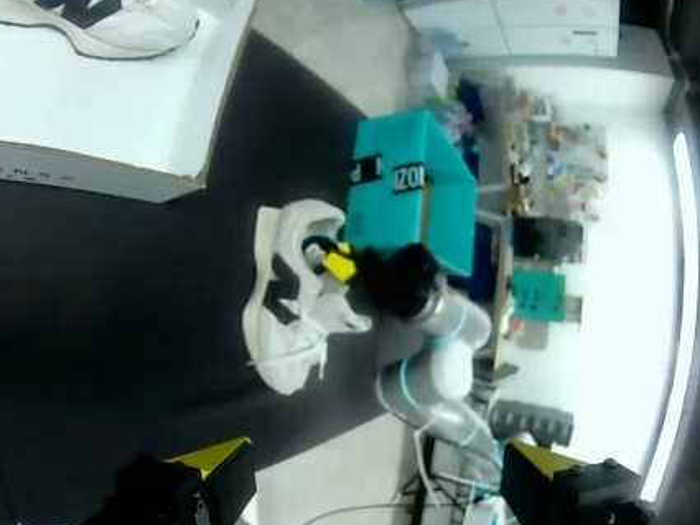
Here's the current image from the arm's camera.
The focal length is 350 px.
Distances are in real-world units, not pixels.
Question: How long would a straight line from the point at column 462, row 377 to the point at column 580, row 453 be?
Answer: About 3.0 meters, straight-line.

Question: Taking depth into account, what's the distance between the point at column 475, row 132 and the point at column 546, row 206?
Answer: 1.0 meters or so.

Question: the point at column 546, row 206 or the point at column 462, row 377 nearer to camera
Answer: the point at column 462, row 377

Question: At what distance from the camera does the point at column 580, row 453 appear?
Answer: Close to 2.3 meters.

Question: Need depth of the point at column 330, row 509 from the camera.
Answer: Around 1.8 meters.

